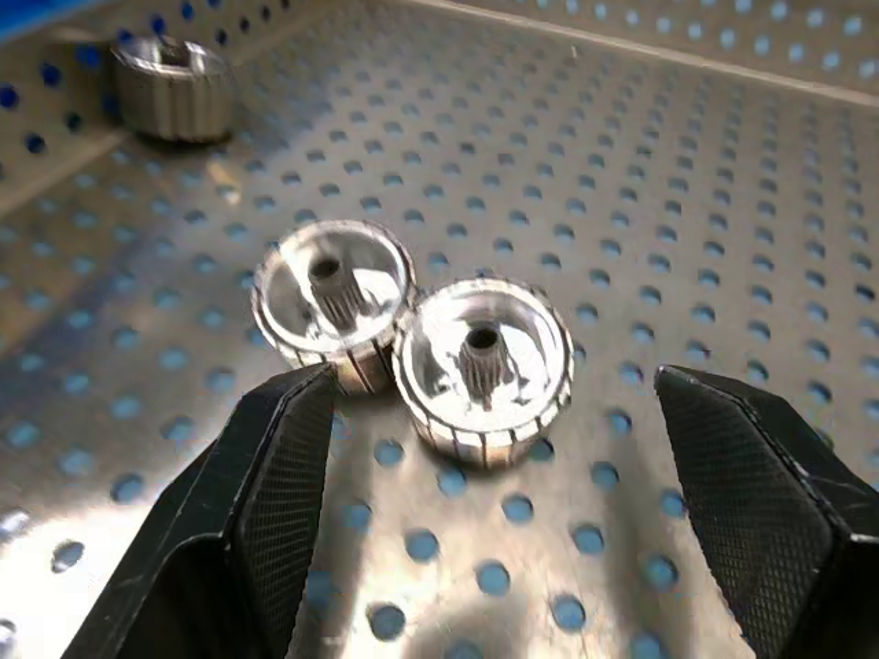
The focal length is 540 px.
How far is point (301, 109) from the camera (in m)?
0.21
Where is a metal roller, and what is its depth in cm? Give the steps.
Pixel: (175, 85)
Edge pixels: (118, 89), (232, 89)
Size in pixels = 232 - 118 = 114 px
True size: about 3.6 cm
Depth = focal length * true size / size in pixels = 540 * 3.6 / 114 = 17.1 cm
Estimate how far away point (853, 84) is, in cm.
24.2
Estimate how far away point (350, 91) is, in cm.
22.2
